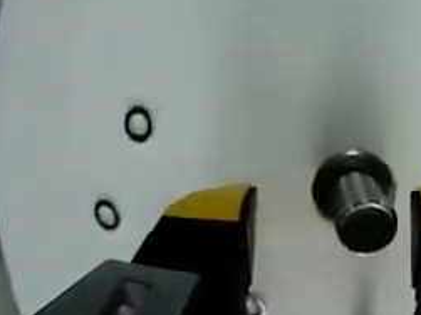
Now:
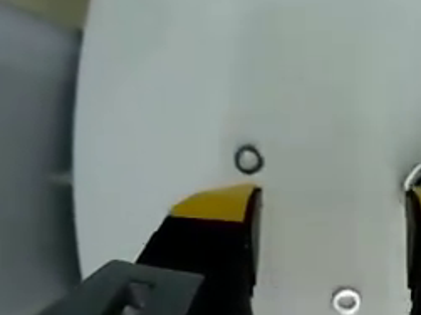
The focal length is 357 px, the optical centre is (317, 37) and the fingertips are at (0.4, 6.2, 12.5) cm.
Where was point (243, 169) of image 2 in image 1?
[133, 134]
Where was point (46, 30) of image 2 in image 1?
out of view
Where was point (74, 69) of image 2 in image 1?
out of view
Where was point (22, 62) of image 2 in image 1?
out of view
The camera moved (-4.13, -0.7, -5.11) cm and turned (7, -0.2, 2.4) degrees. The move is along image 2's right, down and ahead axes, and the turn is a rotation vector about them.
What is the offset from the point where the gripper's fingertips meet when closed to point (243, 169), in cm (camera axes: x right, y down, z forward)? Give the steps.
Match in image 1: (133, 134)
Lens distortion: too large to triangulate
Estimated depth ~ 20.6 cm
Right of the camera ~ -4.6 cm
Down from the camera ~ 8.2 cm
Offset = (right, down, depth) - fingertips = (-4.6, 8.2, 20.6) - (0.4, 6.2, 12.5) = (-5.0, 2.0, 8.1) cm
If I closed now, would that point be between the fingertips? no
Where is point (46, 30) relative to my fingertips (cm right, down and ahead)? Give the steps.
Match in image 1: out of view, so can't triangulate
Estimated depth ~ 22.5 cm
Right of the camera ~ -21.8 cm
Down from the camera ~ -0.5 cm
Offset = (right, down, depth) - fingertips = (-21.8, -0.5, 22.5) - (0.4, 6.2, 12.5) = (-22.2, -6.7, 10.0) cm
If I closed now, would that point be between the fingertips? no
